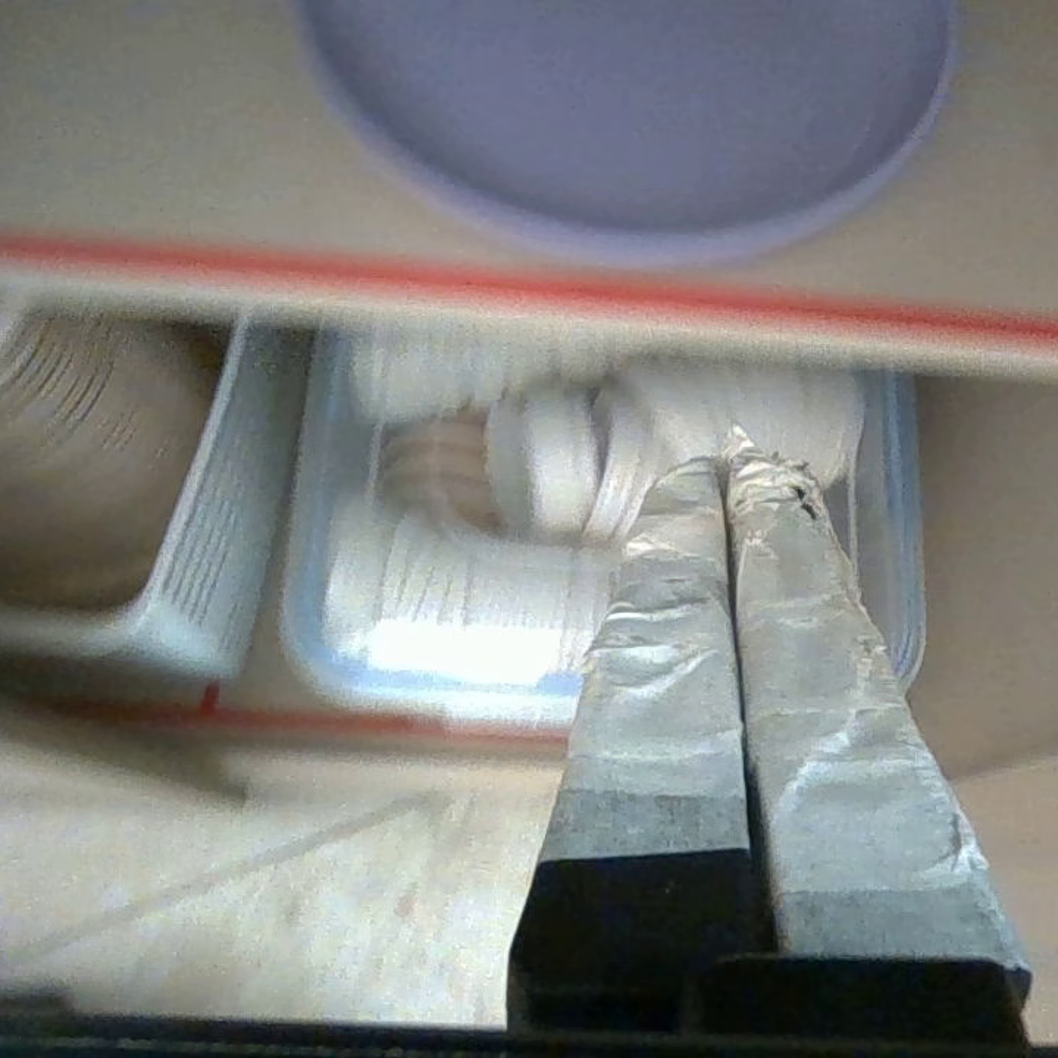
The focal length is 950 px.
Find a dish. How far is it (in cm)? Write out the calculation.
Position in the image: (629, 112)
Edge pixels: (357, 132), (929, 132)
Span in pixels = 929 - 357 = 572 px
Actual span ≈ 16.9 cm
Depth = focal length × actual span / span in pixels = 950 × 16.9 / 572 = 28.1 cm
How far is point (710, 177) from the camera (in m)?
0.28
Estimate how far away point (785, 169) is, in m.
0.28
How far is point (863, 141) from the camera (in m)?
0.28
